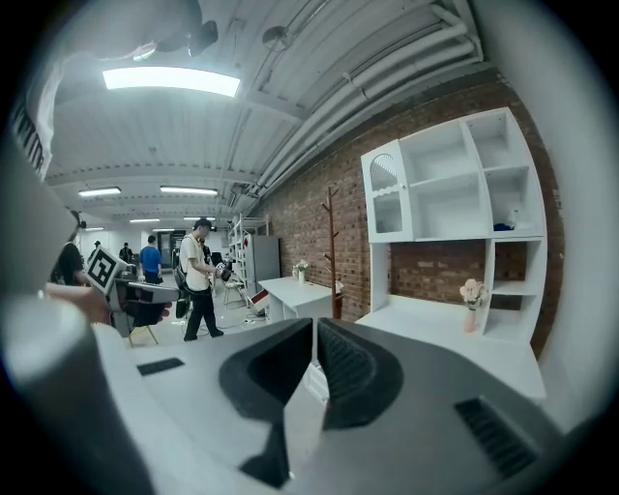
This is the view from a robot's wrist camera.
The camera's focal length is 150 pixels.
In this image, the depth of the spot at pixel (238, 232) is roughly 334.5cm.
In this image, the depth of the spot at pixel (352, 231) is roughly 145.6cm.
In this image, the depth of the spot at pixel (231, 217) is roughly 461.4cm.
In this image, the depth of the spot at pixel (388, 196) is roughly 83.2cm.
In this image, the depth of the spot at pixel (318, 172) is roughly 181.0cm.
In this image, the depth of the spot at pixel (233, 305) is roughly 281.0cm.
